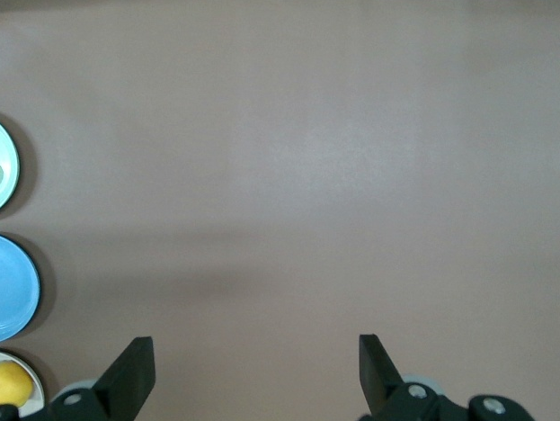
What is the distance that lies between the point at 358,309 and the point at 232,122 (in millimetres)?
410

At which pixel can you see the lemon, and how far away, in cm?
(9,386), 59.4 cm

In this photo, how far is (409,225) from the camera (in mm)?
632

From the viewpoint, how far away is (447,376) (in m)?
0.650

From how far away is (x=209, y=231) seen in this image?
0.629 meters

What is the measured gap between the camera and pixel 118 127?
0.616 metres

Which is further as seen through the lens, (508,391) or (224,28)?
(508,391)

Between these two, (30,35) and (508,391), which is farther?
(508,391)

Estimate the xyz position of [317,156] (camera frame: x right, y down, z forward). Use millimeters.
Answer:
(67, -95, 623)

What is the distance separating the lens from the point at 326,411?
651mm

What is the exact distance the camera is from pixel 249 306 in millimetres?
638

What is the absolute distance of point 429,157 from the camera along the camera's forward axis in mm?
625

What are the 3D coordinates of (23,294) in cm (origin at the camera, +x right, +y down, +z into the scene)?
(-45.8, 15.0, 61.6)

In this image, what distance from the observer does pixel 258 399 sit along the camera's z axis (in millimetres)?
649

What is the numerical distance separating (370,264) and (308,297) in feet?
0.421

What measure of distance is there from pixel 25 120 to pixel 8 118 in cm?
3.0

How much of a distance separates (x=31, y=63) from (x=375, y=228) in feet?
2.211

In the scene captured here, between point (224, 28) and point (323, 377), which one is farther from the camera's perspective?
point (323, 377)
